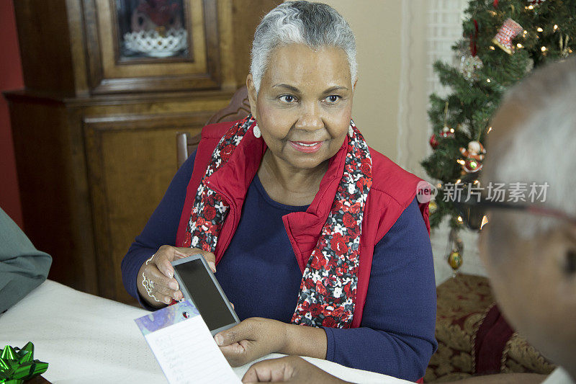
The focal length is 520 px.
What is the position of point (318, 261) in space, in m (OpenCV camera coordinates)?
(0.07, 0.17, 1.26)

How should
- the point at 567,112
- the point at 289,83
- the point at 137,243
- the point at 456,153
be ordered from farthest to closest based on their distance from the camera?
1. the point at 456,153
2. the point at 137,243
3. the point at 289,83
4. the point at 567,112

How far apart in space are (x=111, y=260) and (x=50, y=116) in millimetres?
808

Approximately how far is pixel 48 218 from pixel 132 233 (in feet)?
1.91

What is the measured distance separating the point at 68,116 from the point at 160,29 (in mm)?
625

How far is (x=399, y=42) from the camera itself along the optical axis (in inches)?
145

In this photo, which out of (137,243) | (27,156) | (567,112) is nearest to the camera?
(567,112)

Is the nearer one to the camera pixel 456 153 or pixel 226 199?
pixel 226 199

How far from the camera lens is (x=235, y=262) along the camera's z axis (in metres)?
1.38

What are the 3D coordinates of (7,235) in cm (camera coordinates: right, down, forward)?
(-68, 11, 126)

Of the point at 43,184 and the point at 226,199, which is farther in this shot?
the point at 43,184

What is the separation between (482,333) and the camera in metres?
2.49

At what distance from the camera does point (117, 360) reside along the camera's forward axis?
101 cm

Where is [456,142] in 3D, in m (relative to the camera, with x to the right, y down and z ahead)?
(0.82, -0.24, 2.54)

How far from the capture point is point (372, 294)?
126 cm

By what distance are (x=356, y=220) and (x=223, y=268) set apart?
39 centimetres

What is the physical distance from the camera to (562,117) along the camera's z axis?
17.1 inches

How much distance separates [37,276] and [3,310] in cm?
12

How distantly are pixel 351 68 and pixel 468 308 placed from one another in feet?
6.27

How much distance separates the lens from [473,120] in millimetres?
2488

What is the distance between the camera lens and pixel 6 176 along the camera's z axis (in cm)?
321

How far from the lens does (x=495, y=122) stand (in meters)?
0.49

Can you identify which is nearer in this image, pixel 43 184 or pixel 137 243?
pixel 137 243
